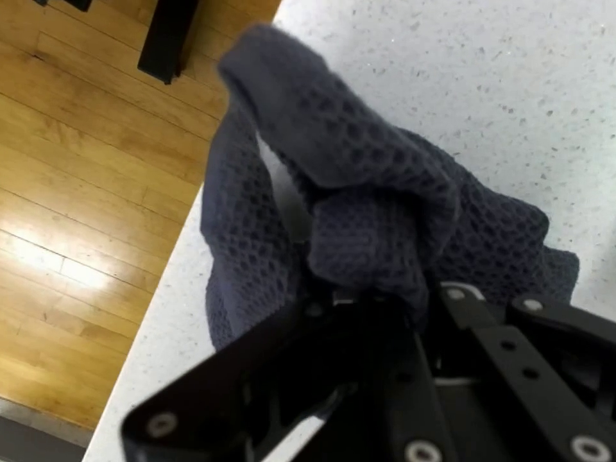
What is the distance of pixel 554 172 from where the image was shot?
22.1 cm

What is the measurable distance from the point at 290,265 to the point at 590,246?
176 mm

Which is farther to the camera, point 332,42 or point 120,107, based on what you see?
point 120,107

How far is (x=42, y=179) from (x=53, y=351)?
0.548 m

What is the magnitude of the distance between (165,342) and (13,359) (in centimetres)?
142.8

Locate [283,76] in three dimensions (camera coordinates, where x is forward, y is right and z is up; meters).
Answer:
(0.115, -0.006, 0.038)

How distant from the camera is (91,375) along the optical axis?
56.02 inches

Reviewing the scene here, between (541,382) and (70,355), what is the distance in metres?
1.546

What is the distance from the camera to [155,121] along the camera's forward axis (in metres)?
1.086

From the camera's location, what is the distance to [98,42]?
39.95 inches

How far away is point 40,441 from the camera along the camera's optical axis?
1.483 m

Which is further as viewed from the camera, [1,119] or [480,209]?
[1,119]

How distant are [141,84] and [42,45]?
22.3cm

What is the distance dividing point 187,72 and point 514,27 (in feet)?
3.117

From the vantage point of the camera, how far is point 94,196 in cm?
117.4

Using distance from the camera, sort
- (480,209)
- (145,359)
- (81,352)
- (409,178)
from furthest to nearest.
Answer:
1. (81,352)
2. (145,359)
3. (480,209)
4. (409,178)

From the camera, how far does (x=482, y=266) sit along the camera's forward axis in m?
0.158

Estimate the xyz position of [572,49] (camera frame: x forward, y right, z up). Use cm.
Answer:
(19.8, 11.2, 7.7)

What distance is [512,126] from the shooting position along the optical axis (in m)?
0.213

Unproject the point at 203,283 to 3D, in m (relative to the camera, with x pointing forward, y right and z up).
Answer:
(0.254, -0.057, -0.029)

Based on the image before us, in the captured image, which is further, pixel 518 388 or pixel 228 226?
pixel 228 226

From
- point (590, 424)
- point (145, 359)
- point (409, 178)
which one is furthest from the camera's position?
point (145, 359)

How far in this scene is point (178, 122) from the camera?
108.6 centimetres
